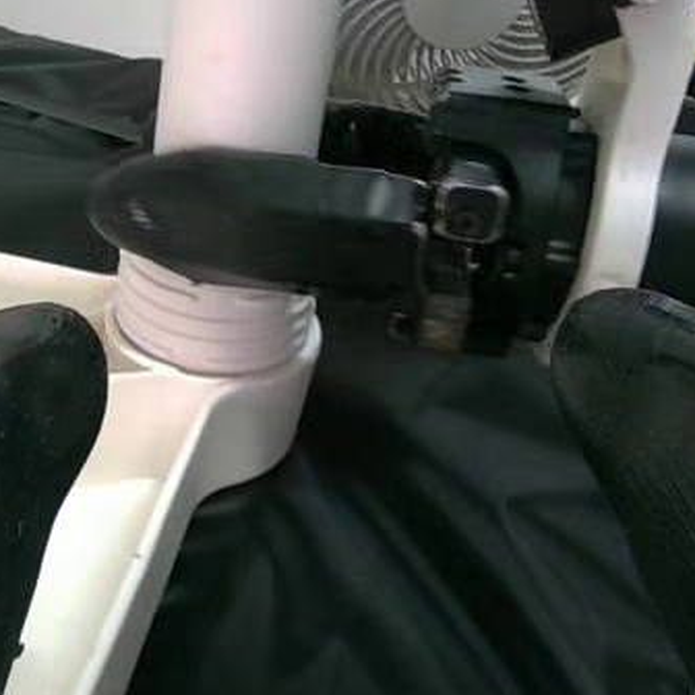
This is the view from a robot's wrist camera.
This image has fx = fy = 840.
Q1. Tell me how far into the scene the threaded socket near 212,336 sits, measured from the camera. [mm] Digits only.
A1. 197

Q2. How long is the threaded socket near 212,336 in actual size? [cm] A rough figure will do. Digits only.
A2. 5

